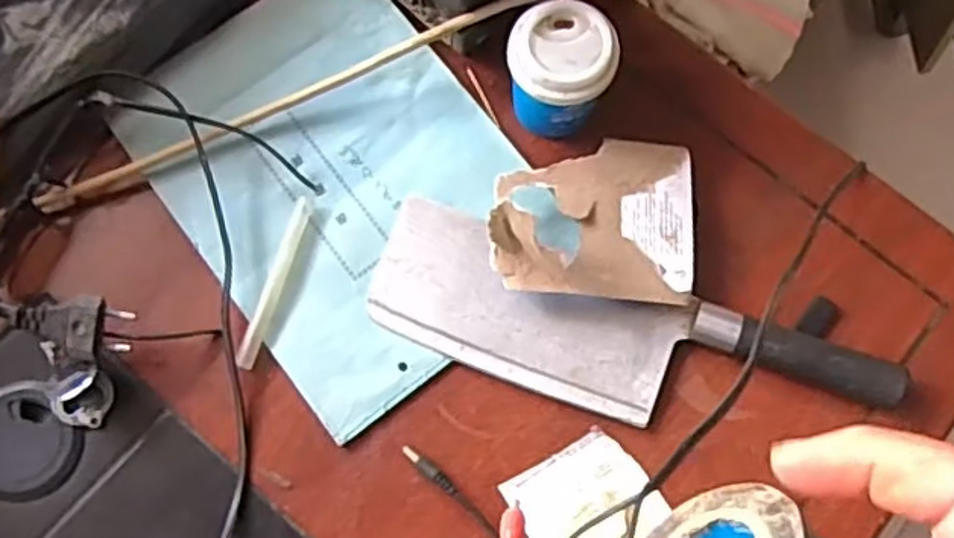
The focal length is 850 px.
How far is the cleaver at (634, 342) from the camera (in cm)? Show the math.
Endpoints: (395, 230), (898, 404)
Real size ≈ 30.6 cm
Size in pixels = √((898 − 395)² + (404 − 230)²) = 532 px
Distance = focal length × real size ÷ size in pixels = 850 × 30.6 ÷ 532 = 48.9 cm
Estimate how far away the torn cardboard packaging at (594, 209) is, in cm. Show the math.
Endpoints: (490, 220), (692, 220)
Real size ≈ 11.5 cm
Size in pixels = 692 − 490 = 202 px
Distance = focal length × real size ÷ size in pixels = 850 × 11.5 ÷ 202 = 48.4 cm
